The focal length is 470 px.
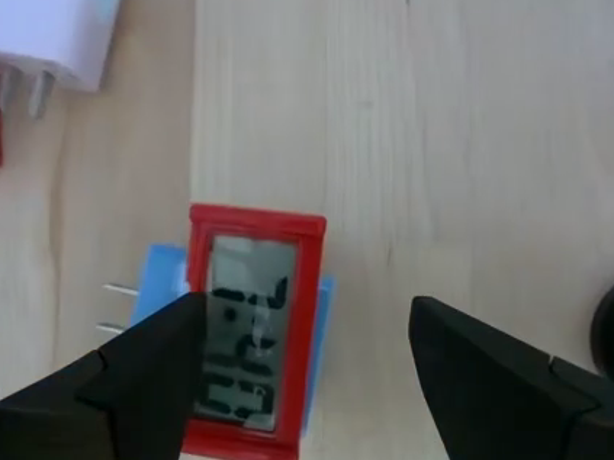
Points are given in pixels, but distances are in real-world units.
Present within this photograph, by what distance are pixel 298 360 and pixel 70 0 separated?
13.1 centimetres

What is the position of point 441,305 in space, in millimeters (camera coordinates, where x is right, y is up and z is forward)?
(28, -16, 101)

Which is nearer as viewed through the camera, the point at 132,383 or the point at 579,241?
the point at 132,383

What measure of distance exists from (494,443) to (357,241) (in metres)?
0.089

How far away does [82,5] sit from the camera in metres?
0.144

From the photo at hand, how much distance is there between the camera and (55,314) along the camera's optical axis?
0.158 meters

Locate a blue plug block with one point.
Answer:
(163, 293)

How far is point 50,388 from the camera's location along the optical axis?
0.059 meters

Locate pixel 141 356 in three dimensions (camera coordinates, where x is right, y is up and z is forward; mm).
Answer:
(-26, -20, 70)

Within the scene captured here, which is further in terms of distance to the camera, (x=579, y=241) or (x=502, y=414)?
(x=579, y=241)

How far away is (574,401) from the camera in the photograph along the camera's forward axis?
0.208ft

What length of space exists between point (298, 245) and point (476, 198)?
0.239 ft

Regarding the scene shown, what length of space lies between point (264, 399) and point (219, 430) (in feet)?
0.044

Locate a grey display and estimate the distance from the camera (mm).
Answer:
(257, 335), 116 mm

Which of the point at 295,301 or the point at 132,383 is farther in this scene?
the point at 295,301

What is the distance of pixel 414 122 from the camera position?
16.2 centimetres

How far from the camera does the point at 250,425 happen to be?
0.114 m

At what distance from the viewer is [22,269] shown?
160mm

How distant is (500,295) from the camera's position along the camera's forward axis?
0.514ft

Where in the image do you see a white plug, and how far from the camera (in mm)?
[42, 32], 140 mm
